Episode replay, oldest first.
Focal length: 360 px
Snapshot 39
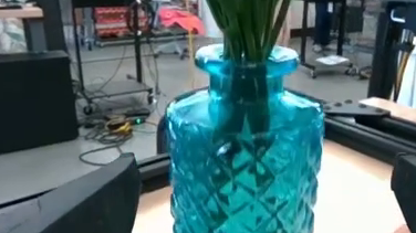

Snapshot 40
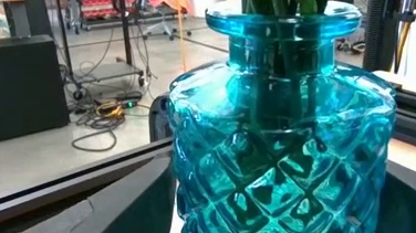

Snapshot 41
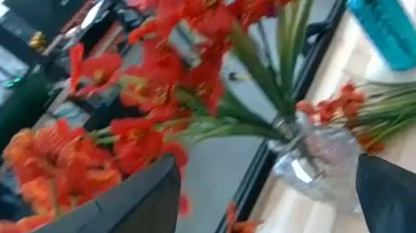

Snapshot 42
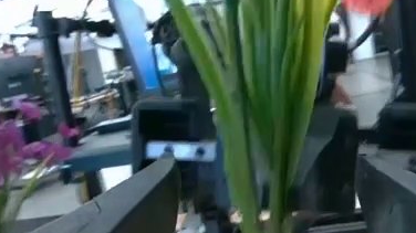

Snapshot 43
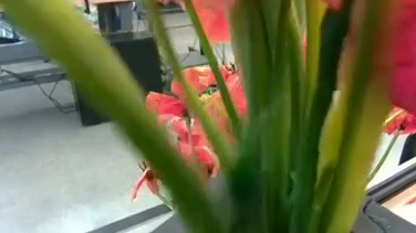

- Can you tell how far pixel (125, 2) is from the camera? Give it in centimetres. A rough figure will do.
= 261
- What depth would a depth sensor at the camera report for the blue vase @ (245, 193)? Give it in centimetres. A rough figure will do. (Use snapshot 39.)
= 12
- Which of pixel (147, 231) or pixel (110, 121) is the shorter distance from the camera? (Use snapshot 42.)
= pixel (147, 231)
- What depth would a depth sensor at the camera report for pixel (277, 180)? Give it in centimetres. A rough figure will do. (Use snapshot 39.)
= 11
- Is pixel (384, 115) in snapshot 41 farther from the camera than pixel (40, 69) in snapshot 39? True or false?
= false
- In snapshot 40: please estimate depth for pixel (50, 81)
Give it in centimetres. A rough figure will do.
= 227
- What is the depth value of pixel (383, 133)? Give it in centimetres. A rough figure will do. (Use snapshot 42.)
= 20
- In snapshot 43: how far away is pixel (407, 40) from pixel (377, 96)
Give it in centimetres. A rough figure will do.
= 1
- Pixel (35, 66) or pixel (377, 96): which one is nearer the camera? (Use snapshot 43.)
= pixel (377, 96)
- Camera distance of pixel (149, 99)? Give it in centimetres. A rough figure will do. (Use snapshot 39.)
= 318
